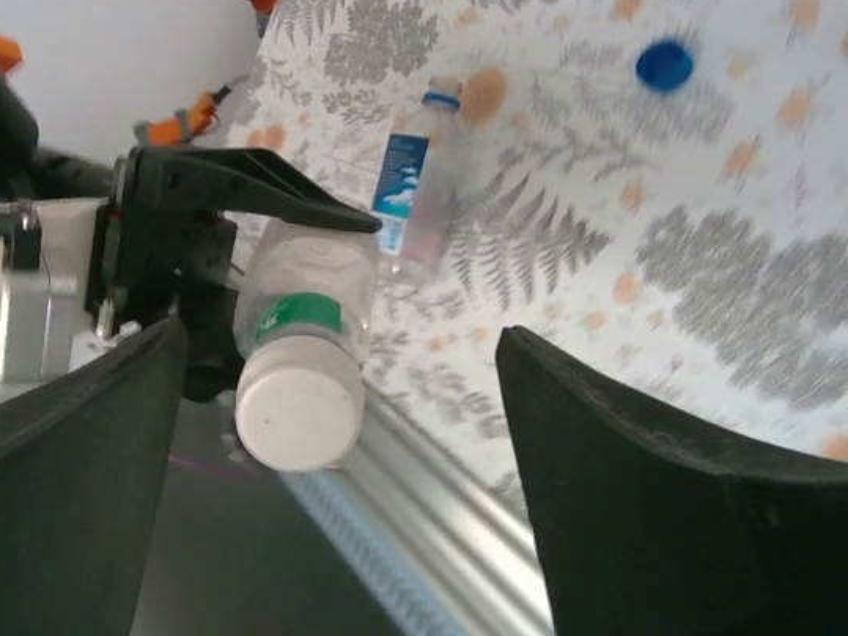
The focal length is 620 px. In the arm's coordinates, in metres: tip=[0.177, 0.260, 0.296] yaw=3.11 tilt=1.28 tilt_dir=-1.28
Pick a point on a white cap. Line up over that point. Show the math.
White cap: pixel (298, 417)
Going straight down, the gripper lands at: (727, 388)
Error right in the image ~ -0.042 m
Error up in the image ~ -0.018 m
Image right, in the arm's axes = (cos(yaw), sin(yaw)) = (cos(3.11), sin(3.11)) = (-1.000, 0.032)
Image up, in the arm's axes = (-sin(yaw), cos(yaw)) = (-0.032, -1.000)
Move = error right * image right + error up * image up = -0.042 * (-1.000, 0.032) + (-0.018) * (-0.032, -1.000) = (0.043, 0.017) m
New position = tip + move = (0.177, 0.260) + (0.043, 0.017) = (0.220, 0.277) m
Length of the move = sqrt(0.043**2 + 0.017**2) = 0.046 m
Already lined up (within 0.02 m)? 0.046 >= 0.02, so no
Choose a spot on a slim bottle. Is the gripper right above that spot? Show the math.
Slim bottle: pixel (409, 194)
Going straight down, the gripper lands at: (727, 388)
Error right in the image ~ -0.174 m
Error up in the image ~ 0.147 m
Image right, in the arm's axes = (cos(yaw), sin(yaw)) = (cos(3.11), sin(3.11)) = (-1.000, 0.032)
Image up, in the arm's axes = (-sin(yaw), cos(yaw)) = (-0.032, -1.000)
Move = error right * image right + error up * image up = -0.174 * (-1.000, 0.032) + 0.147 * (-0.032, -1.000) = (0.169, -0.153) m
New position = tip + move = (0.177, 0.260) + (0.169, -0.153) = (0.346, 0.107) m
Length of the move = sqrt(0.169**2 + (-0.153)**2) = 0.228 m
Lined up (within 0.02 m)? 0.228 >= 0.02, so no
